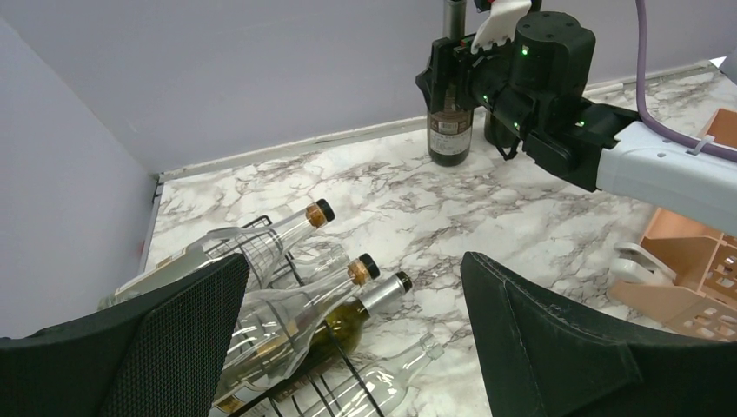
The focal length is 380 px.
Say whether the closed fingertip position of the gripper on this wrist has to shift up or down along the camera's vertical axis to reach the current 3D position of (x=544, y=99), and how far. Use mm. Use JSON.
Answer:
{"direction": "up", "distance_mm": 124}

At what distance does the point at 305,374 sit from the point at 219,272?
0.355m

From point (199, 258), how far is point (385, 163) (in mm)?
378

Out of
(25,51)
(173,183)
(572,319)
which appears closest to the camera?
(572,319)

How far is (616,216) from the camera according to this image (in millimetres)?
569

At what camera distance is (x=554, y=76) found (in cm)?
33.8

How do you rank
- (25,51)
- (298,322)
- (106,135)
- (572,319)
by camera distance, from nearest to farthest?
(572,319) < (298,322) < (25,51) < (106,135)

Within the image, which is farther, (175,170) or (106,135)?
(175,170)

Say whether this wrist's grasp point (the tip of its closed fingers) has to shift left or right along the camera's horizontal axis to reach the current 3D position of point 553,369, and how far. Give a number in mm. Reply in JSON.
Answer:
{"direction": "right", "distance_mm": 46}

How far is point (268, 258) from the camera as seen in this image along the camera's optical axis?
432mm

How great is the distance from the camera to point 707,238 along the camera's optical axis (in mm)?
441

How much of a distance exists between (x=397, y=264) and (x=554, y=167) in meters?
0.270

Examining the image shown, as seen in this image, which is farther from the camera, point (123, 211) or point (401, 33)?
point (123, 211)

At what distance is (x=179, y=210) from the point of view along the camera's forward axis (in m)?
0.682

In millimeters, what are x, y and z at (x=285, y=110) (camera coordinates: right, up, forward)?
(-161, 190, 700)

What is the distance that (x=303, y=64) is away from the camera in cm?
63.4

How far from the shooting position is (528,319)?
9.1cm

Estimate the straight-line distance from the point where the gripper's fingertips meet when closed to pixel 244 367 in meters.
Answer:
0.255

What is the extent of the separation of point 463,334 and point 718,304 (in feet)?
0.898

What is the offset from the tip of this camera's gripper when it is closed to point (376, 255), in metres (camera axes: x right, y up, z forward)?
(0.015, -0.047, 0.431)

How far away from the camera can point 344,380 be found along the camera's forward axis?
0.473 metres

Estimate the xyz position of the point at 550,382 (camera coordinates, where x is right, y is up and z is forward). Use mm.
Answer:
(38, -36, 80)

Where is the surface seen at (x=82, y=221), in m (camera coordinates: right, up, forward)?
(-0.440, -0.013, 0.567)

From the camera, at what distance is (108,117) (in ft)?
2.137

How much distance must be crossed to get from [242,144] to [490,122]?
47.6cm

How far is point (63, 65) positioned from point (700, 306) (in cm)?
91.3
